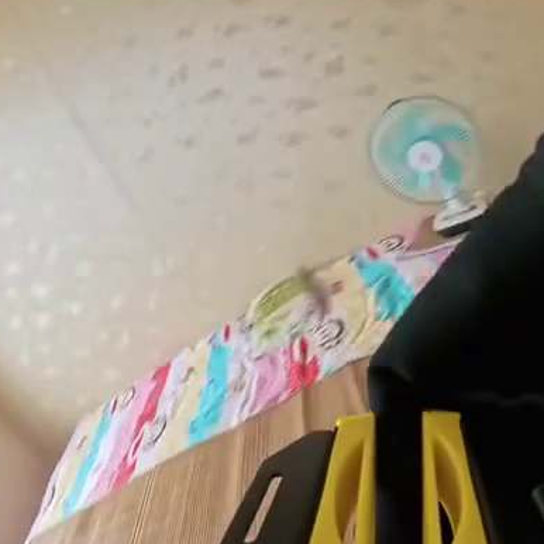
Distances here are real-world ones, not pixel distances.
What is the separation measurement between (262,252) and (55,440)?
5.366 ft

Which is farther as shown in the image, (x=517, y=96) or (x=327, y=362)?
(x=517, y=96)

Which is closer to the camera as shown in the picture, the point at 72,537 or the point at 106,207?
the point at 72,537

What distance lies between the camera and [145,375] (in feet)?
6.181

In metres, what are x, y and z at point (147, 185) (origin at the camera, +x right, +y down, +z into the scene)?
(-0.517, -0.374, 1.679)

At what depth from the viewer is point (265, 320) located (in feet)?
4.730

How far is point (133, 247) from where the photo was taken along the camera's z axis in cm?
175.5

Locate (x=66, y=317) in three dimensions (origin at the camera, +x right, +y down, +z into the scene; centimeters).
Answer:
(-100.6, 14.7, 187.7)

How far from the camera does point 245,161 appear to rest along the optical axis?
5.307ft

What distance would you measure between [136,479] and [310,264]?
1053mm

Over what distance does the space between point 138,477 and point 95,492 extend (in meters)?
0.283

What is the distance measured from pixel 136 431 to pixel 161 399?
0.163 metres

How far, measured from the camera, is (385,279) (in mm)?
1263

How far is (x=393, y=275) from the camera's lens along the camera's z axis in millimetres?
1259

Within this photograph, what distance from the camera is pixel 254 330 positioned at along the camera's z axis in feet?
4.893

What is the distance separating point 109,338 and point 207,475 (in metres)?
1.181

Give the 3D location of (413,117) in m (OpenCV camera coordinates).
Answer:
(0.464, -0.586, 1.380)

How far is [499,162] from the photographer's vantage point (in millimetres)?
1507

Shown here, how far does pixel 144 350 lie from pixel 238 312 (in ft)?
1.663

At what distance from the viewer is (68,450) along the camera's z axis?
1.757 meters

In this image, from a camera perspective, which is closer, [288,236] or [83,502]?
[83,502]
